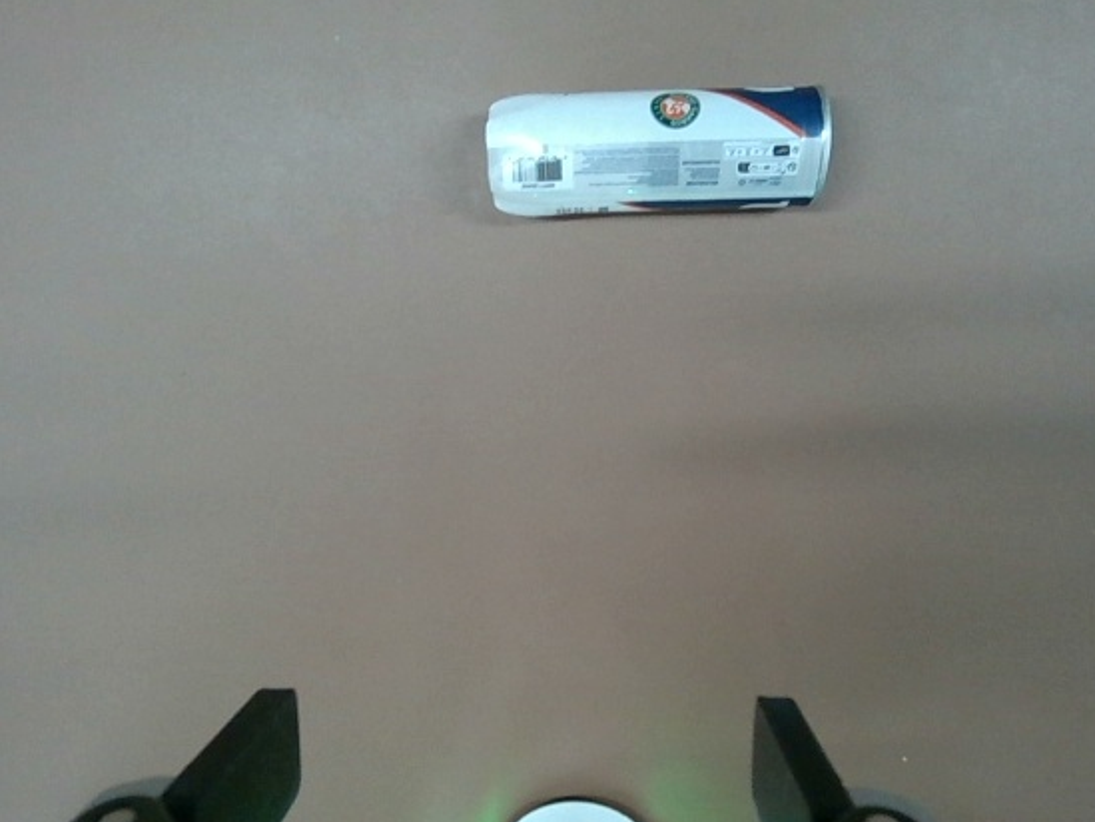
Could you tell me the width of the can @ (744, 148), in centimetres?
7.1
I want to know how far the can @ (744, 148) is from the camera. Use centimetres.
46.7
